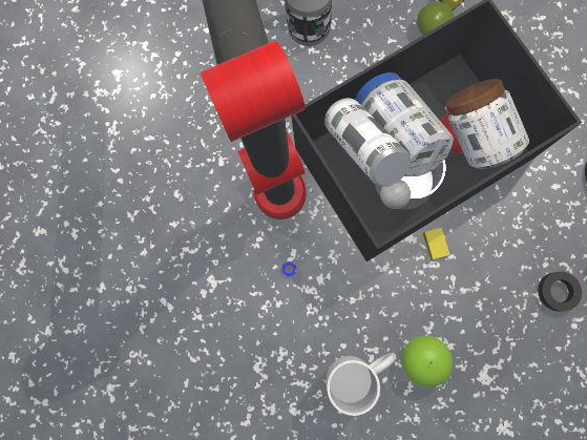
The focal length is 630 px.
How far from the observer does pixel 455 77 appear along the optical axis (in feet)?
3.134

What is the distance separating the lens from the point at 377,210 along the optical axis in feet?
3.043

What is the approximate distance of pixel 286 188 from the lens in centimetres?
81.4

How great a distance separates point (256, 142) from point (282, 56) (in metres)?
0.114

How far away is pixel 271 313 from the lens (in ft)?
2.996

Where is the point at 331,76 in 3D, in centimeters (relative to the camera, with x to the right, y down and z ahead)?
(5.9, -22.3, 96.6)

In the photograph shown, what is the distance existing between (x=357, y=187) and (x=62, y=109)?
1.540 ft

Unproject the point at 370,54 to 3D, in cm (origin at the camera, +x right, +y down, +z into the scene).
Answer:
(12.0, -25.9, 96.9)

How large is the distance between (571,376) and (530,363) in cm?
5.8

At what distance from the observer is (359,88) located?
2.742 ft

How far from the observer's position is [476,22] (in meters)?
0.855

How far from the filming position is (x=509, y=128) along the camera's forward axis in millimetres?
794

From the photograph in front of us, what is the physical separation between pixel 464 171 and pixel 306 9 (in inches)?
13.04

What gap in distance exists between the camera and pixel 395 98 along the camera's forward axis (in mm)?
788

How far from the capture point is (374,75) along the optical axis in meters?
0.816

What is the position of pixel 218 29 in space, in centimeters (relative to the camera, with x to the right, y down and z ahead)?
(-5.9, -15.0, 49.2)
